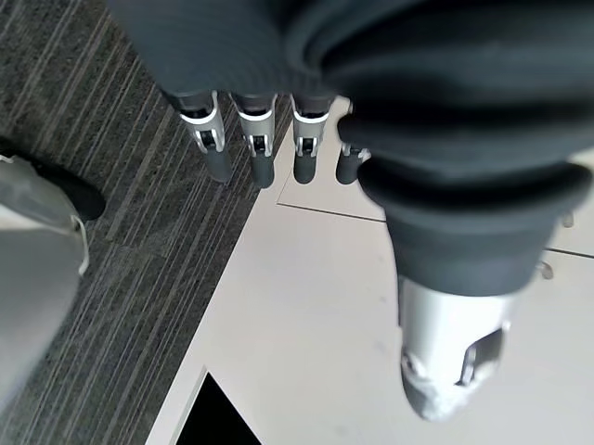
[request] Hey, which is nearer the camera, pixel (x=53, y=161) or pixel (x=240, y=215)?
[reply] pixel (x=53, y=161)
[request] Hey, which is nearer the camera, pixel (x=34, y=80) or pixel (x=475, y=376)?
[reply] pixel (x=475, y=376)
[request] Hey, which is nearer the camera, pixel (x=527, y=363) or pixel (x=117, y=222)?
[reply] pixel (x=527, y=363)
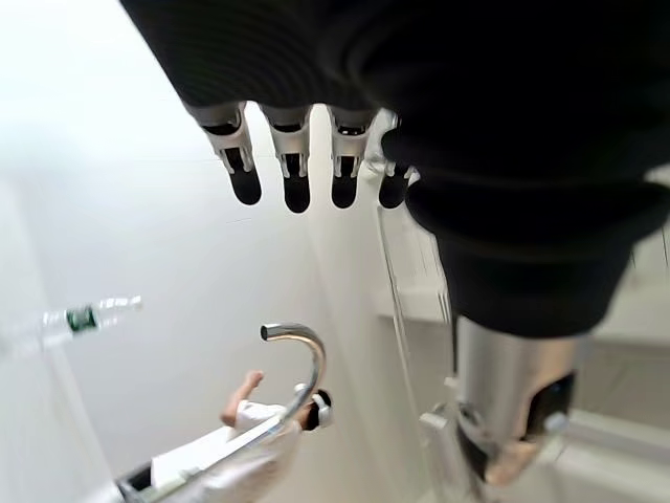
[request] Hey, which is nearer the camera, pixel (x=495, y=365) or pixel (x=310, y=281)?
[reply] pixel (x=495, y=365)
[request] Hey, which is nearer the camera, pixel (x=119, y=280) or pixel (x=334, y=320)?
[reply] pixel (x=119, y=280)
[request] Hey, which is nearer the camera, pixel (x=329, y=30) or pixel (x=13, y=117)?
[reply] pixel (x=329, y=30)
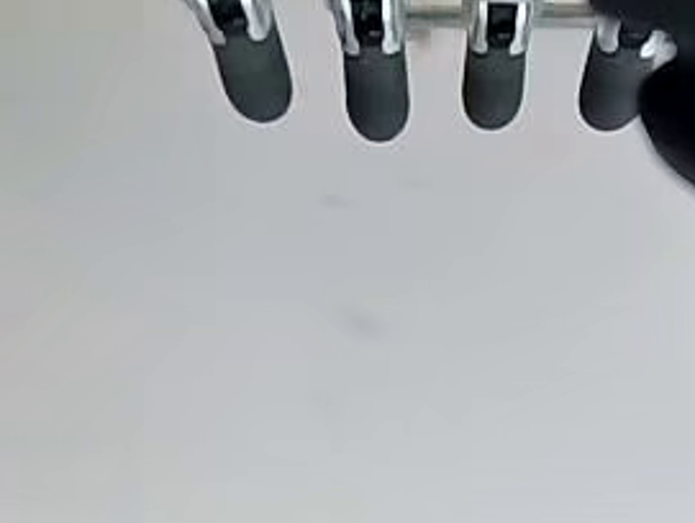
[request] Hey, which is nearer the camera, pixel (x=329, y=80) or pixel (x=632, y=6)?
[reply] pixel (x=632, y=6)
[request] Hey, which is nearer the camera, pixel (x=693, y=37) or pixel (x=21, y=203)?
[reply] pixel (x=693, y=37)
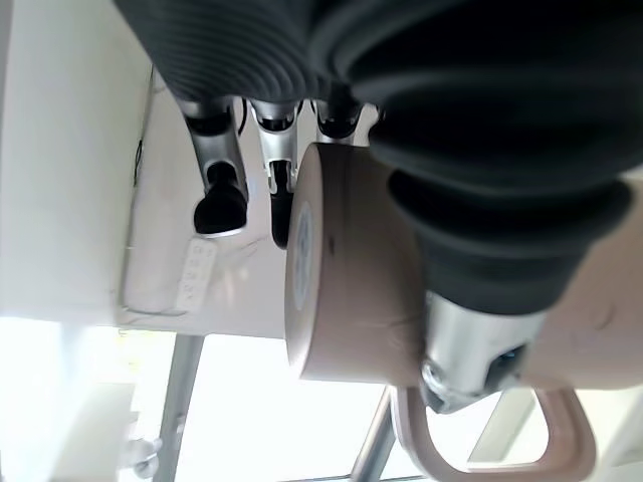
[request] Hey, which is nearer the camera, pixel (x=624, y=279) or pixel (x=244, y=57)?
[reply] pixel (x=244, y=57)
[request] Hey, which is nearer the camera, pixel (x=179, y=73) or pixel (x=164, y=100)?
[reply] pixel (x=179, y=73)
